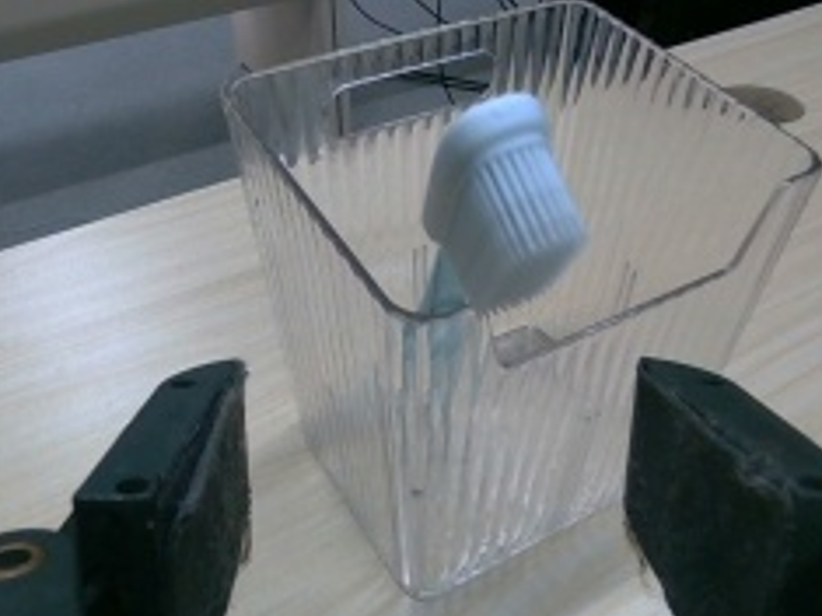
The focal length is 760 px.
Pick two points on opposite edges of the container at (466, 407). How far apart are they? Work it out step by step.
Real span ≈ 13.9 cm
Edges: (493, 20), (614, 506)
Span in the image = √((614 − 493)² + (506 − 20)²) = 501 px
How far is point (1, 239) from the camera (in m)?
1.512
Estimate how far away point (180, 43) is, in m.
2.250
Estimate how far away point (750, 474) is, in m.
0.074
